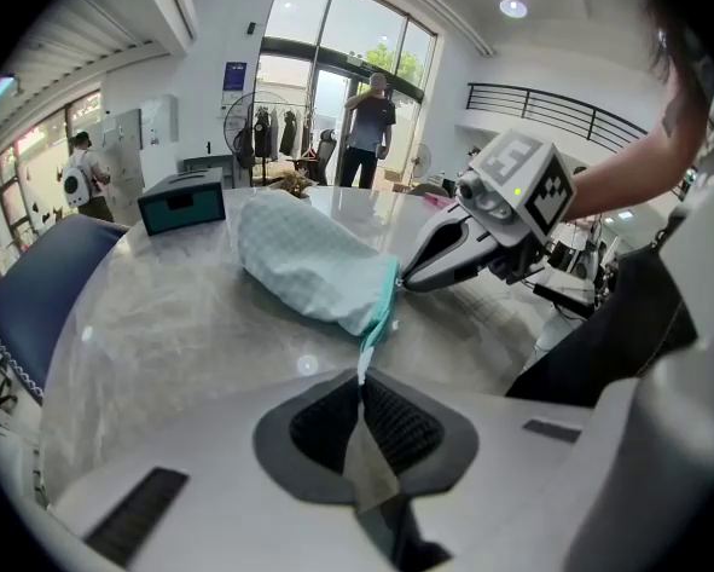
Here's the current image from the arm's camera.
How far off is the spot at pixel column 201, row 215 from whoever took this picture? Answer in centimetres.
About 24.5 centimetres from the camera.
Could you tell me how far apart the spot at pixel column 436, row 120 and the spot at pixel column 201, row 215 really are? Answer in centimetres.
The distance is about 486.1 centimetres.
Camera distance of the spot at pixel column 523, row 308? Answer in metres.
Roughly 0.228 metres.
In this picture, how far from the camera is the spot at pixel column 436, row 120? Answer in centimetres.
Around 292.0 centimetres.
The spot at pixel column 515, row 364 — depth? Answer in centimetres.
Close to 14.8 centimetres.
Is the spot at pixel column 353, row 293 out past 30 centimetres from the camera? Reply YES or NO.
NO
